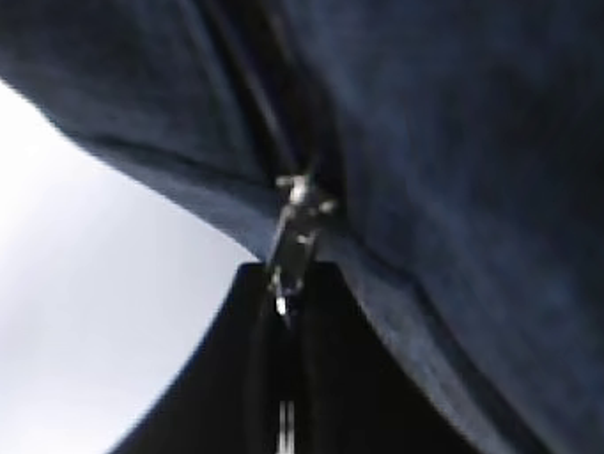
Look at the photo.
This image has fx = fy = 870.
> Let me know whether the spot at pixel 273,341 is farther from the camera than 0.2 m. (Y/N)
N
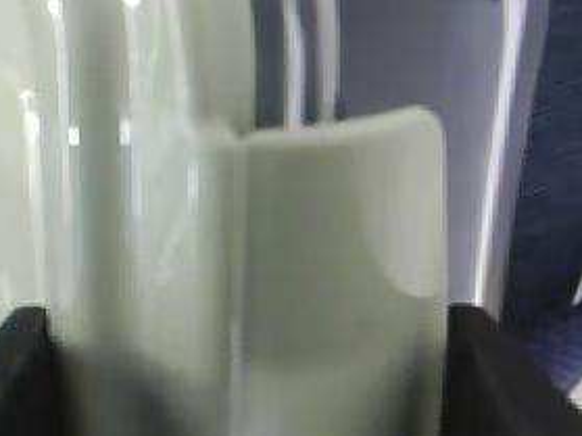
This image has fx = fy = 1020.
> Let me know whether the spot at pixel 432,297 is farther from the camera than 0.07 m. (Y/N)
Y
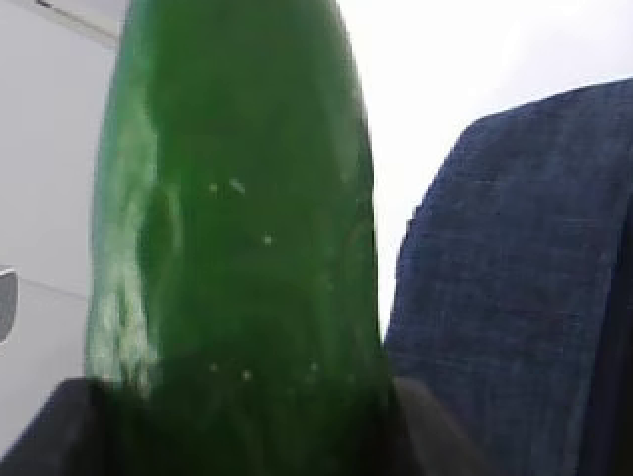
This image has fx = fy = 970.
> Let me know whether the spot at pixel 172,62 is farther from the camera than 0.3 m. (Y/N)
N
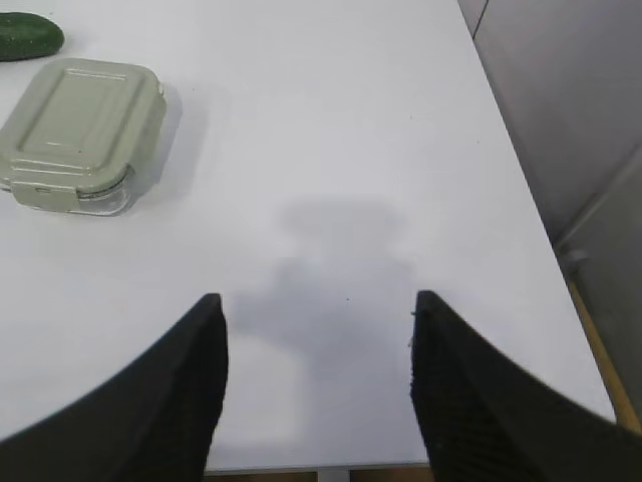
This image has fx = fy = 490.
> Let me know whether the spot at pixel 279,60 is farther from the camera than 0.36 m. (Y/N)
Y
